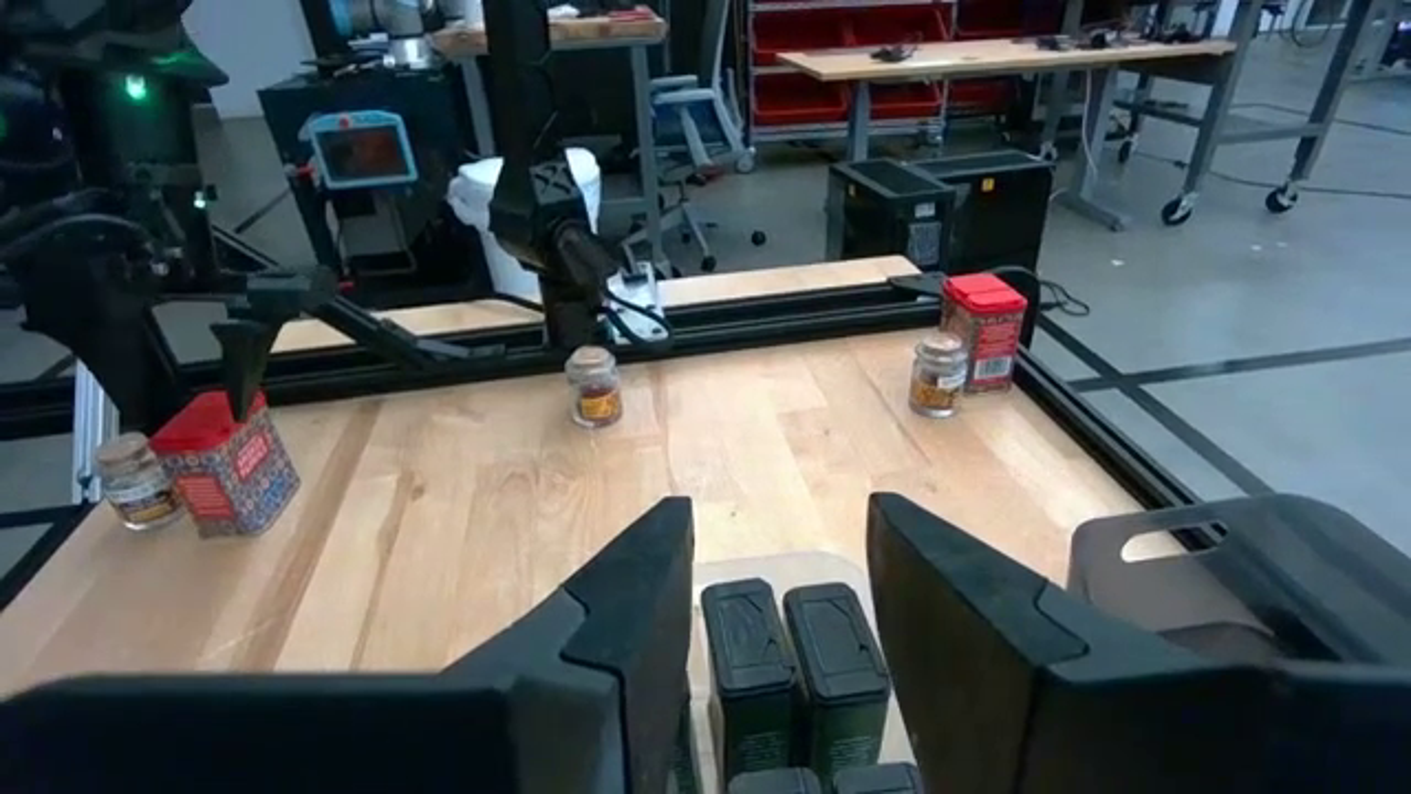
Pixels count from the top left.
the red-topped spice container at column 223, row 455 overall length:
0.10 m
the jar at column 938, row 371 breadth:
0.04 m
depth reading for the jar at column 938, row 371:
0.55 m
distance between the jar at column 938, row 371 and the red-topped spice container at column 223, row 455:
0.50 m
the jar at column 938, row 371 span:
0.06 m
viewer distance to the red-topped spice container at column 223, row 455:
0.45 m
